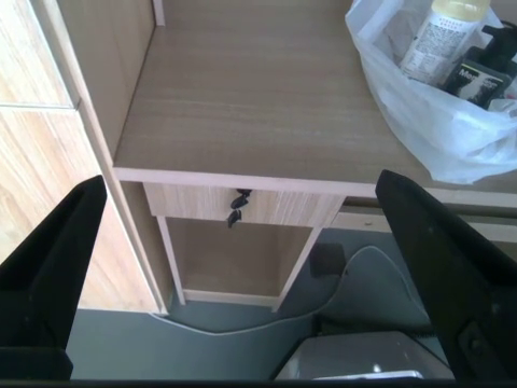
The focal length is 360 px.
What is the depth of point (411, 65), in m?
0.507
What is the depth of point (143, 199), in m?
0.605
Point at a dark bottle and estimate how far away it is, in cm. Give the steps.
Pixel: (485, 71)
Edge pixels: (468, 49), (512, 81)
Apparent size = √((512 - 468)² + (81 - 49)²) = 54 px
Actual size ≈ 6.2 cm
Depth = focal length × actual size / apparent size = 360 × 6.2 / 54 = 41.3 cm
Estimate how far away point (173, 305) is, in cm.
109.3
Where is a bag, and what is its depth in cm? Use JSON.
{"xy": [469, 141], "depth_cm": 38.6}
